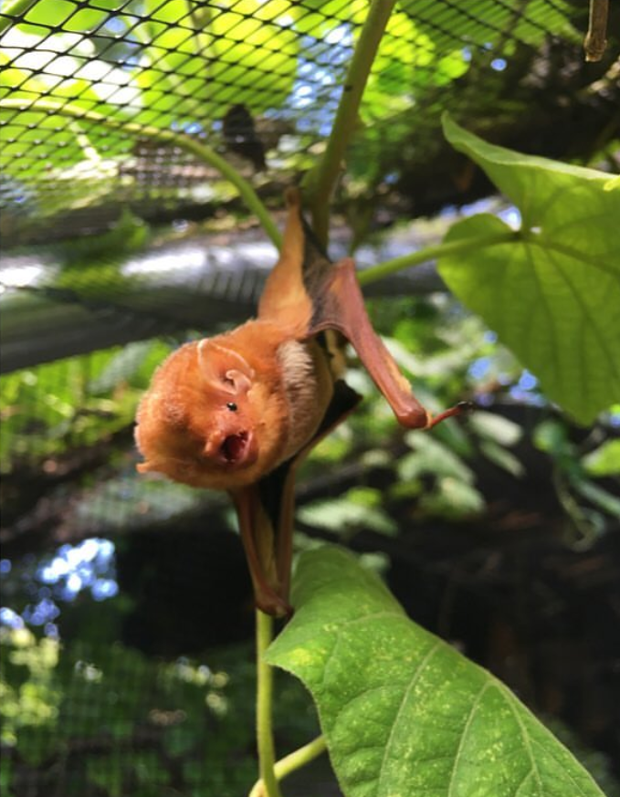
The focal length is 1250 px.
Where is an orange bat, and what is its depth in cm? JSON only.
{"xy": [267, 401], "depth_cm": 26.6}
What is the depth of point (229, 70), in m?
0.281
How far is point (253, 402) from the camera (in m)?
0.263
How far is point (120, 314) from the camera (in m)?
0.345
